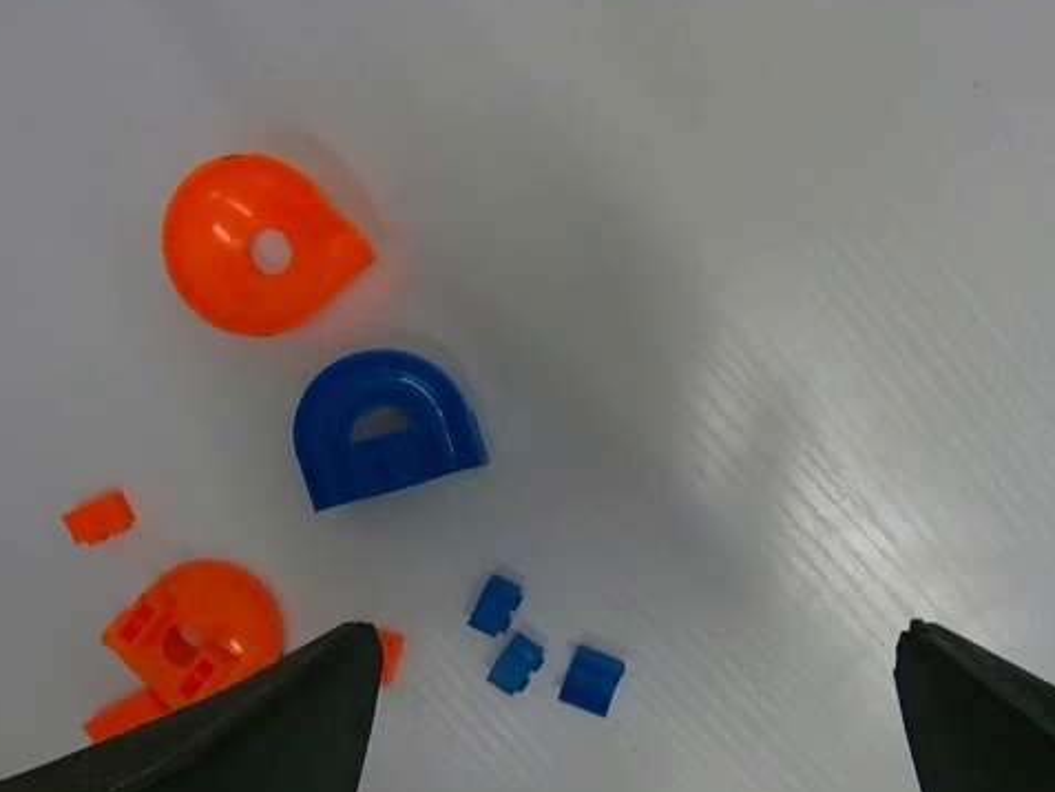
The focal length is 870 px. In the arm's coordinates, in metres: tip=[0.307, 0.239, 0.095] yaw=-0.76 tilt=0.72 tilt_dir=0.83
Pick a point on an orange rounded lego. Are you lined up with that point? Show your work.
Orange rounded lego: at (262, 251)
Where the gripper would land if lowered vertically: (648, 537)
Offset right in the picture ≈ -0.108 m
Offset up in the picture ≈ 0.083 m
Picture right, in the arm's axes = (cos(yaw), sin(yaw)) = (cos(-0.76), sin(-0.76)) = (0.725, -0.689)
Picture up, in the arm's axes = (-sin(yaw), cos(yaw)) = (0.689, 0.725)
Move = offset right * picture right + offset up * picture up = -0.108 * (0.725, -0.689) + 0.083 * (0.689, 0.725) = (-0.021, 0.135) m
Target = tip + move = (0.307, 0.239) + (-0.021, 0.135) = (0.286, 0.374) m
Distance to move = sqrt((-0.021)^2 + 0.135^2) = 0.137 m
Lined up (within 0.02 m)? 0.137 >= 0.02, so no
